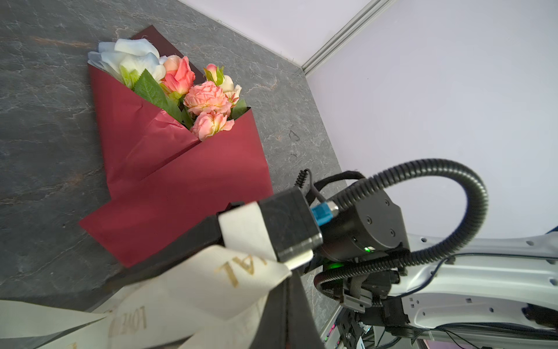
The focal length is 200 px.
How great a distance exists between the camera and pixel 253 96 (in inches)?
19.54

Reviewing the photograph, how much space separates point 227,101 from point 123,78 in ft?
0.454

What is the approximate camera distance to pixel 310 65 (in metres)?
0.828

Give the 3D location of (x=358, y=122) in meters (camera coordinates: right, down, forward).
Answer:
(0.293, -0.180, 0.761)

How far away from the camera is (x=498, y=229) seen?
565mm

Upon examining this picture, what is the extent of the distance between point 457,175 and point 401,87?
70.5 centimetres

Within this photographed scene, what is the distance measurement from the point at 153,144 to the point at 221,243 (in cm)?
20.5

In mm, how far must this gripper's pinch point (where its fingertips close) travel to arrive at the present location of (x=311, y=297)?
367

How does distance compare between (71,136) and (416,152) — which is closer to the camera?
(71,136)

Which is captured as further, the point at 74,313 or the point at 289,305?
the point at 74,313

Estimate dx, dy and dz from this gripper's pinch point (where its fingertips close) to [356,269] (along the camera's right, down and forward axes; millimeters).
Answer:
(71, 35, 92)

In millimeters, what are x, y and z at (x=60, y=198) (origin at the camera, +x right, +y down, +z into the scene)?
(-230, 26, 202)

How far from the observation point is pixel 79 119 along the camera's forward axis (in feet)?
0.767

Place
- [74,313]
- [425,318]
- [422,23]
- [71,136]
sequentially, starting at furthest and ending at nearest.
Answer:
[422,23] > [425,318] > [71,136] > [74,313]

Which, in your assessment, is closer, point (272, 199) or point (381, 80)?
point (272, 199)

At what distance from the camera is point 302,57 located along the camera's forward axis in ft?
2.604

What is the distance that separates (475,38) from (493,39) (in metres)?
0.038

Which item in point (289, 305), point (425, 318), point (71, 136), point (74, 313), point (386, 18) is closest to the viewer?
point (289, 305)

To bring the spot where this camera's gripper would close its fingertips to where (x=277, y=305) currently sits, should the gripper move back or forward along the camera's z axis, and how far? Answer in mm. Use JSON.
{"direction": "back", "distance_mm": 23}

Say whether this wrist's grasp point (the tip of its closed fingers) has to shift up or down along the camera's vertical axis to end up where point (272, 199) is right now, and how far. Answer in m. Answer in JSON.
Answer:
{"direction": "up", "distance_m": 0.038}

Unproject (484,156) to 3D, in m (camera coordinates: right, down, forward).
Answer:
(0.584, -0.041, 0.565)

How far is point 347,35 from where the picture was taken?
0.732 meters

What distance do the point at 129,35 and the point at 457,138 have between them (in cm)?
83.6

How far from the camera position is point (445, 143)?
24.18 inches

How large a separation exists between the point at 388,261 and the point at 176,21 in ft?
1.720

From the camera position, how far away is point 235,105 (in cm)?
36.2

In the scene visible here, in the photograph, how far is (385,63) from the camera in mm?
686
